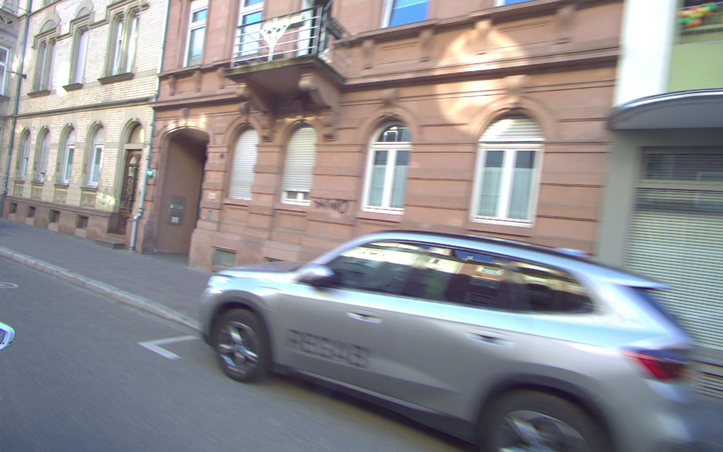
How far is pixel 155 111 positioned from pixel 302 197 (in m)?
6.27

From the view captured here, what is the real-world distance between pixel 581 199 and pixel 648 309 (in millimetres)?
3603

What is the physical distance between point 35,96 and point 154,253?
428 inches

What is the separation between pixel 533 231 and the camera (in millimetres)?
5823

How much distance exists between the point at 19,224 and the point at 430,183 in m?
18.1

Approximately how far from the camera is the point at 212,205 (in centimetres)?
964

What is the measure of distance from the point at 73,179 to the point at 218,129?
320 inches

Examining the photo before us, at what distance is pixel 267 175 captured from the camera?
8.79 meters

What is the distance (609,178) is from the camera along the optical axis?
525 cm

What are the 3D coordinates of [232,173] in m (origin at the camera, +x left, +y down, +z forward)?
(3.41, -1.57, 9.69)

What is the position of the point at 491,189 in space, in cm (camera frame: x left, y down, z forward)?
(-224, -78, 650)

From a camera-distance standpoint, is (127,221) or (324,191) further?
(127,221)

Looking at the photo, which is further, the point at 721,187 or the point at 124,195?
the point at 124,195

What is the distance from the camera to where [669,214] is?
17.4 feet

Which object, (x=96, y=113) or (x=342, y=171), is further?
(x=96, y=113)

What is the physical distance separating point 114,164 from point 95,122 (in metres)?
2.25

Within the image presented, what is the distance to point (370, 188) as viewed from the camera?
7713 mm

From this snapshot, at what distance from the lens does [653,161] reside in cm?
544

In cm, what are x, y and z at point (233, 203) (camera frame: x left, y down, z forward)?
(329, -78, 944)

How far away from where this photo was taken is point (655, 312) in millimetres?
2326

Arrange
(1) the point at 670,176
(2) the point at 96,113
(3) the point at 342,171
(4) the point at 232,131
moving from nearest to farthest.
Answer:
1. (1) the point at 670,176
2. (3) the point at 342,171
3. (4) the point at 232,131
4. (2) the point at 96,113

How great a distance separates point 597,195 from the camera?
17.7ft

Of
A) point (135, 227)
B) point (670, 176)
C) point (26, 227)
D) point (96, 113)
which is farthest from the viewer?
point (26, 227)
